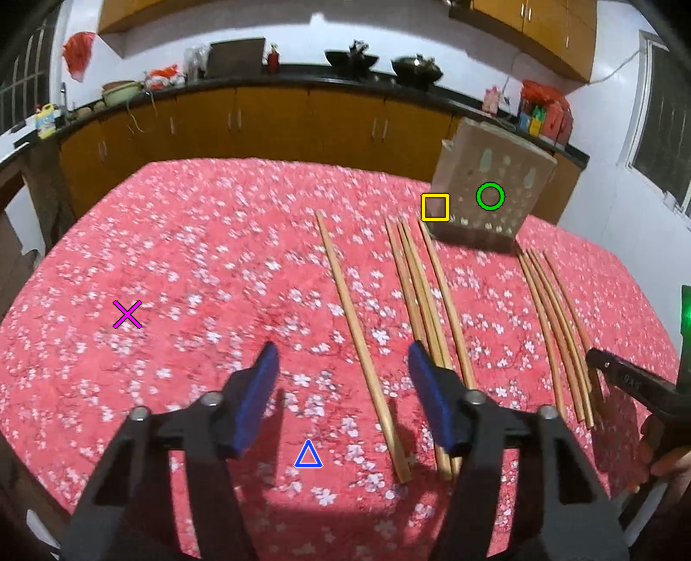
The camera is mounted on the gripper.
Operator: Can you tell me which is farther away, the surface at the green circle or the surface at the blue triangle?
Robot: The surface at the green circle
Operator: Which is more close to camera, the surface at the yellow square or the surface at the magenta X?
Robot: The surface at the magenta X
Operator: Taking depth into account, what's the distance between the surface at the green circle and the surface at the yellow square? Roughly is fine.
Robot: 7 cm
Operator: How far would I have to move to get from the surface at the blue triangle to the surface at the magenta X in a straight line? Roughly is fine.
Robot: 17 cm
